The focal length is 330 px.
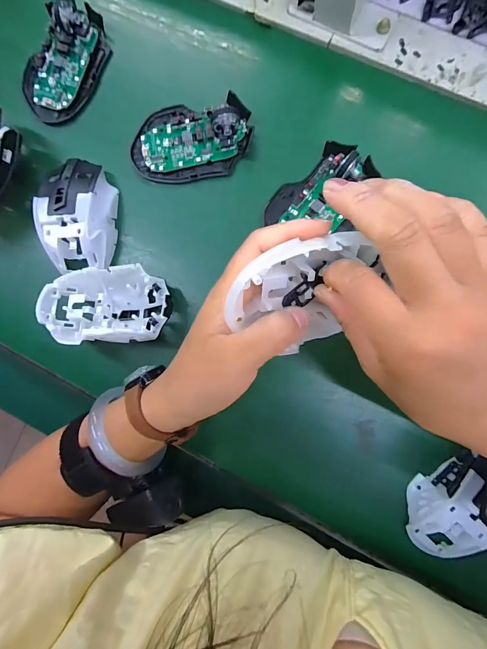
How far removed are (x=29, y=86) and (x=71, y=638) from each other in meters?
0.446

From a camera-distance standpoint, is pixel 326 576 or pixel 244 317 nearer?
pixel 244 317

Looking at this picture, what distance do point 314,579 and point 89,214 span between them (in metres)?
0.329

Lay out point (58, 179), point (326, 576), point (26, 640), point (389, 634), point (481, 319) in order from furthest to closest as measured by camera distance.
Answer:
point (58, 179), point (326, 576), point (389, 634), point (26, 640), point (481, 319)

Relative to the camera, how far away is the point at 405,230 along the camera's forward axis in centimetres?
13.3

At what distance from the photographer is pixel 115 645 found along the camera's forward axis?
0.552 ft

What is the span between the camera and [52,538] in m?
0.211

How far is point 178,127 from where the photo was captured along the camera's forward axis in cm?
31.1

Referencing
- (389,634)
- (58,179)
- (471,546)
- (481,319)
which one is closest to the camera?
(481,319)

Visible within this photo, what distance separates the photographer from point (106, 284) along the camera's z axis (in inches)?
12.15

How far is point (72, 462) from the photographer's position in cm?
23.7

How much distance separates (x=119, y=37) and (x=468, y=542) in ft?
1.798

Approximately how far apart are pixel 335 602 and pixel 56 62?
1.664ft

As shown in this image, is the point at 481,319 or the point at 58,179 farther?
the point at 58,179

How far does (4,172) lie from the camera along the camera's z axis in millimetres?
299

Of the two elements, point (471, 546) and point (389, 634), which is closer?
point (389, 634)

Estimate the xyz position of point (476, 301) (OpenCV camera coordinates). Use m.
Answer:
(0.094, -0.009, 0.133)

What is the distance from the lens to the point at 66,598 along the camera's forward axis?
0.575 feet

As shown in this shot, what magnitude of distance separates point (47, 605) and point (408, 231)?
0.810 ft

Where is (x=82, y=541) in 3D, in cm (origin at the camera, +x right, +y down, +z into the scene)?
(-10.6, 14.2, 21.6)

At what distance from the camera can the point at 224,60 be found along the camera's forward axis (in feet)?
1.035

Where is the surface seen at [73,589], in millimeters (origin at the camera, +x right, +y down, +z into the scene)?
(-93, 146, 181)

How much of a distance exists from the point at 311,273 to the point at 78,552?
8.98 inches
